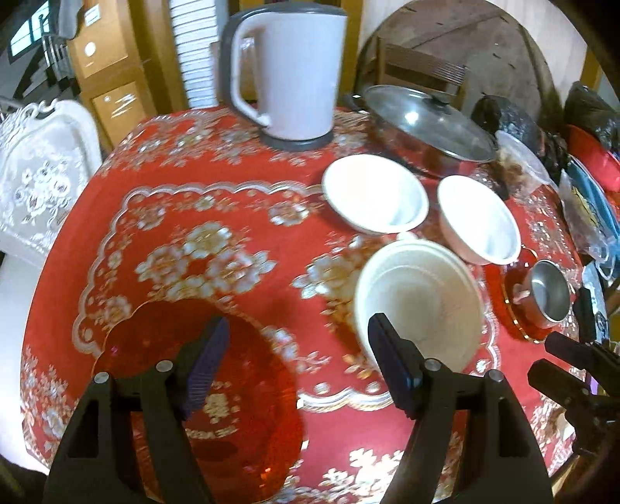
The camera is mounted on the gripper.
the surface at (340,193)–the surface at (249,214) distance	11.8 centimeters
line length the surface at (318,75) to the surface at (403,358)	35.1 centimeters
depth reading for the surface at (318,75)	27.0 centimeters
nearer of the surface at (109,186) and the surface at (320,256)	the surface at (320,256)
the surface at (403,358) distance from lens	7.8 centimeters
